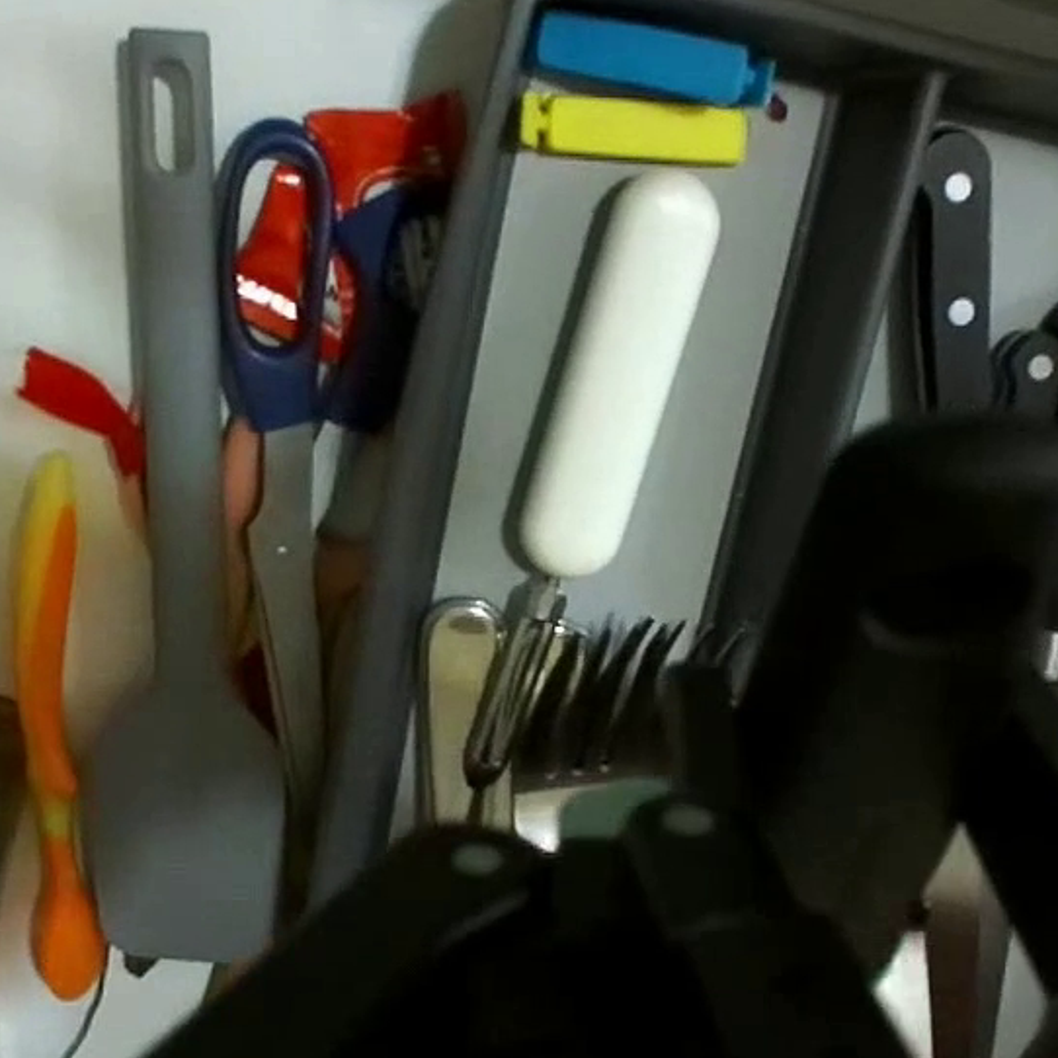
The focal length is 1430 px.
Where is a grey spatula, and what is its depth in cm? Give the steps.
Location: (180, 775)
Opposite edges: (179, 956), (206, 37)
Span in the image = √((206 - 179)² + (956 - 37)²) = 919 px
True span ≈ 25.6 cm
Distance from the camera = focal length × true span / span in the image = 1430 × 25.6 / 919 = 39.8 cm
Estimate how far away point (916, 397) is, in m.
0.42
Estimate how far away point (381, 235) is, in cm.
38.0
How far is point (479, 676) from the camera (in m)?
0.41
